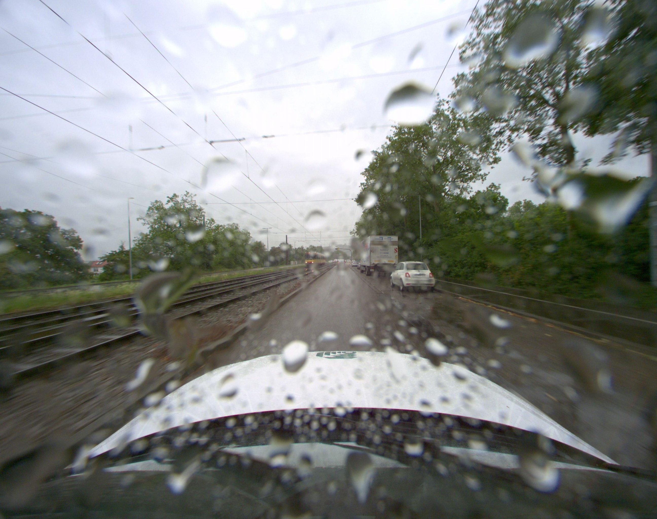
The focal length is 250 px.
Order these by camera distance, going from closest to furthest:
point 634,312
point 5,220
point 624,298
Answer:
point 634,312 → point 624,298 → point 5,220

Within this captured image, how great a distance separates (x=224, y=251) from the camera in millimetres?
69050

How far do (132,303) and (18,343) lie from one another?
18.6ft

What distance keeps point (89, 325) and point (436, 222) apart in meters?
22.9

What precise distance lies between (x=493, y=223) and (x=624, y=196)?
33.7ft

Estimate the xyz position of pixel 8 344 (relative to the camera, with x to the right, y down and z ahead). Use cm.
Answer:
(-593, 156, 449)

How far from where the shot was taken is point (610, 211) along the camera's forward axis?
30.9ft

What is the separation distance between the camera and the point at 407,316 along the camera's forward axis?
39.9 ft

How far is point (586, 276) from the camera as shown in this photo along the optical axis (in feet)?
27.9

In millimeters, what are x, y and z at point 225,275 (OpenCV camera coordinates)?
(-9521, 1493, 21707)

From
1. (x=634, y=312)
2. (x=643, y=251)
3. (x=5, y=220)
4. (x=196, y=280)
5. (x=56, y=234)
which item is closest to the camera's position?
(x=634, y=312)

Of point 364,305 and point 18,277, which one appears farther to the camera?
point 18,277

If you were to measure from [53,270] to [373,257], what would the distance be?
141ft

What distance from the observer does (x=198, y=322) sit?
19.7ft

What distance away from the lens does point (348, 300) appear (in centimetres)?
918

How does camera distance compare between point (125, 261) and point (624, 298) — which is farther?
point (125, 261)

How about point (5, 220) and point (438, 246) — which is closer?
point (438, 246)

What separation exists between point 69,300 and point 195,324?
748cm

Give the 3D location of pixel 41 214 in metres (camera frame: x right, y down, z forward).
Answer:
(-37.44, -5.59, 31.59)

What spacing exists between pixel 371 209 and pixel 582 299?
120 ft

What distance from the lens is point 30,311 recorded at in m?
7.75

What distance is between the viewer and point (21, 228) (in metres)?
29.2

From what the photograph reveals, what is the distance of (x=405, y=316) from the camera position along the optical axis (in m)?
12.1
